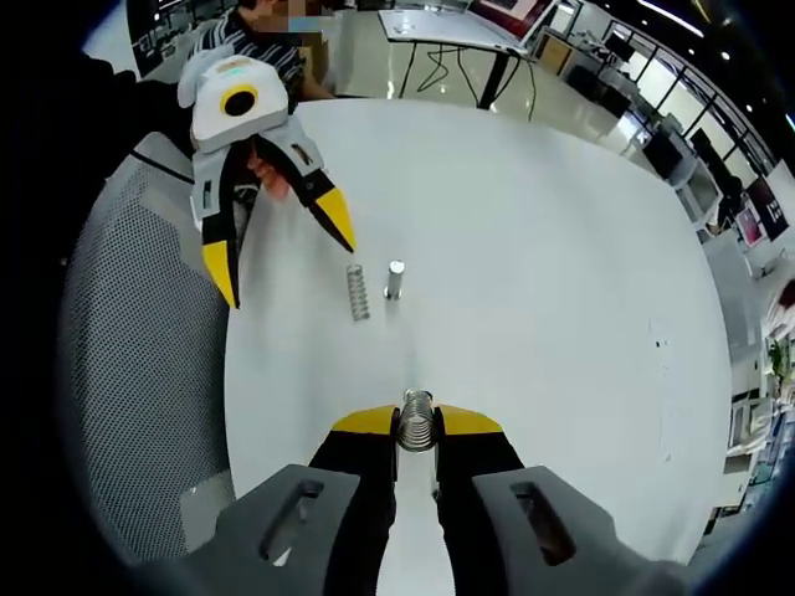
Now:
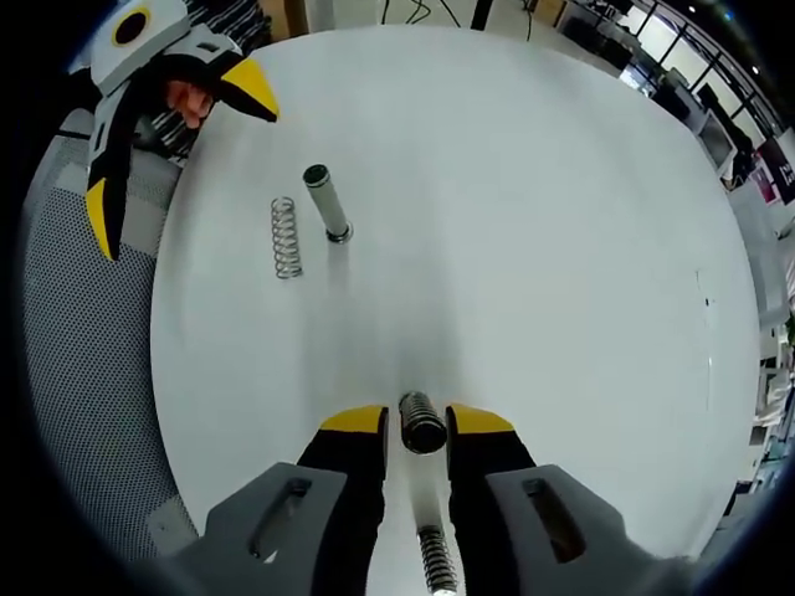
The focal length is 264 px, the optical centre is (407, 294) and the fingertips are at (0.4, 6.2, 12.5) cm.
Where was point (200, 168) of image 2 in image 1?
[273, 226]
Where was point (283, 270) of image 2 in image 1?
[357, 313]
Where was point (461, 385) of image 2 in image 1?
[463, 398]
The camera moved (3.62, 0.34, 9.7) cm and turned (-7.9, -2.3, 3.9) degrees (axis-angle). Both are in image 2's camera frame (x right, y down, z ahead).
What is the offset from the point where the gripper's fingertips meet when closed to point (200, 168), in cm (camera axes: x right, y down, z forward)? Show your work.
In image 1: (273, 226)
Lens distortion: too large to triangulate
Depth ~ 16.6 cm
Right of the camera ~ -19.2 cm
Down from the camera ~ -11.7 cm
From the fingertips = (right, down, depth) - fingertips = (-19.2, -11.7, 16.6) - (0.4, 6.2, 12.5) = (-19.6, -17.9, 4.1) cm
Between the fingers? no
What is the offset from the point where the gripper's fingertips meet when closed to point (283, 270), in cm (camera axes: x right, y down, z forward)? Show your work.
In image 1: (357, 313)
Lens distortion: too large to triangulate
Depth ~ 14.6 cm
Right of the camera ~ -7.4 cm
Down from the camera ~ -1.5 cm
From the fingertips = (right, down, depth) - fingertips = (-7.4, -1.5, 14.6) - (0.4, 6.2, 12.5) = (-7.8, -7.7, 2.1) cm
Between the fingers? no
